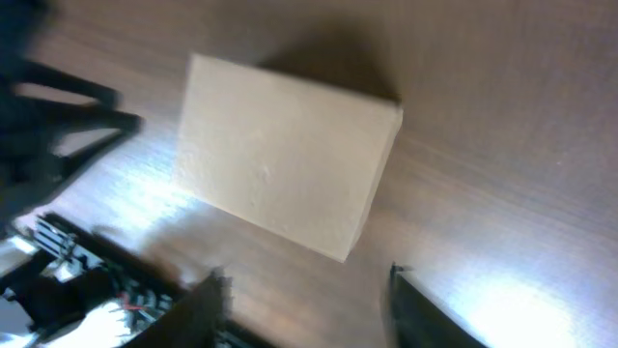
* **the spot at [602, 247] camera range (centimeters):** 30
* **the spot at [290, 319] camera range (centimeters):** 44
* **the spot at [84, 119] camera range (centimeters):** 18
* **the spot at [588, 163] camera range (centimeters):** 29
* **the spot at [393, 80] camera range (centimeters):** 33
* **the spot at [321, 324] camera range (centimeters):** 42
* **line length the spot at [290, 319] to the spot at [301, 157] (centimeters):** 28
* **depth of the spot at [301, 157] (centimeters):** 27
